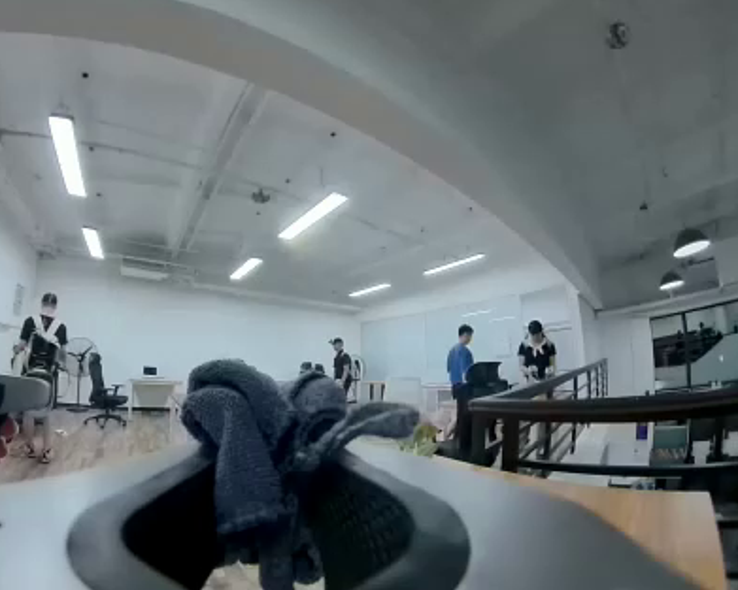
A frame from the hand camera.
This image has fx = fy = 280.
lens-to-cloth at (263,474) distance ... 7 cm
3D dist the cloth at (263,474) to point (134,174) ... 389 cm
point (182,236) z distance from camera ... 389 cm
